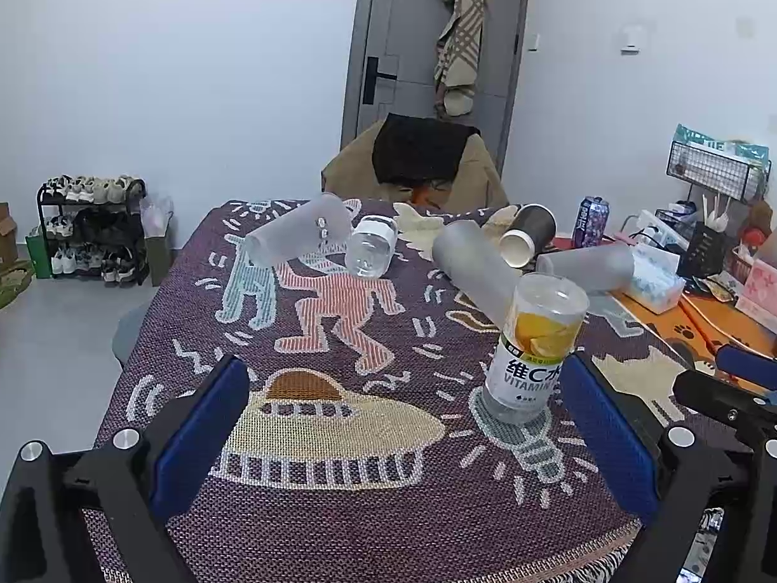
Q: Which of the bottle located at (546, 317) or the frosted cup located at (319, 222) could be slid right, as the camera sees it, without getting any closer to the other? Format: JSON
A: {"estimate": "the bottle"}
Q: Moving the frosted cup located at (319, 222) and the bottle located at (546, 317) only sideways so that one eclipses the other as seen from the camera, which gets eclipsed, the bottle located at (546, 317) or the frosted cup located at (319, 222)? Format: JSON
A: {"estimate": "the frosted cup"}
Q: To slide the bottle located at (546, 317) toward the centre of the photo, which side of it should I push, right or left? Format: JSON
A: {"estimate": "right"}
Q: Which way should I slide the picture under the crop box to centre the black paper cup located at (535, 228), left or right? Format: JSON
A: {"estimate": "left"}
